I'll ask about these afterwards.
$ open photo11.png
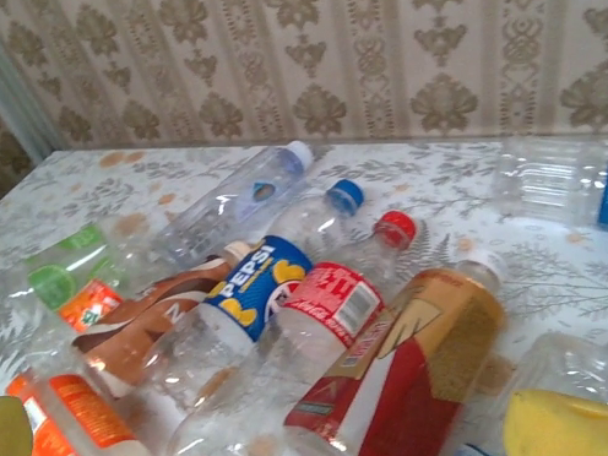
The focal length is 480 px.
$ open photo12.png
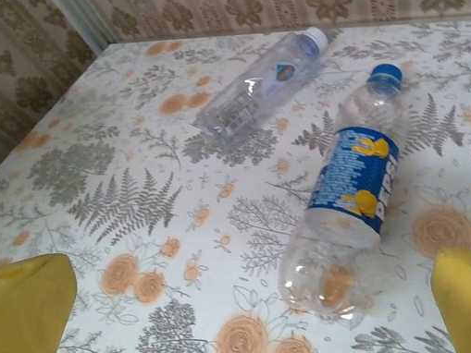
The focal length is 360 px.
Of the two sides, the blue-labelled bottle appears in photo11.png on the left.
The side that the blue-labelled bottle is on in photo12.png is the right.
